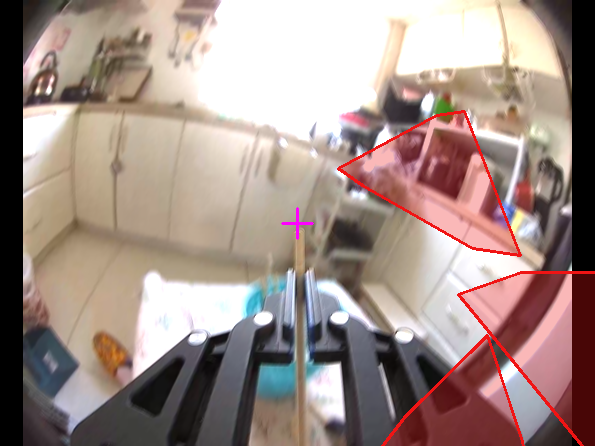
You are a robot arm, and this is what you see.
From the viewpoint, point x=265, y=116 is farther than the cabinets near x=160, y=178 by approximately five hundred thirty millimetres.
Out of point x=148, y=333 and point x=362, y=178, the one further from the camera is point x=362, y=178.
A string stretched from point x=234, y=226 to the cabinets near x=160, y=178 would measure four hundred seventy-eight millimetres.
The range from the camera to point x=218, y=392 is forty-two millimetres.
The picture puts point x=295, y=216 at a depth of one thousand one hundred seventy-nine millimetres.
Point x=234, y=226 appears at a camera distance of one thousand one hundred twelve millimetres.
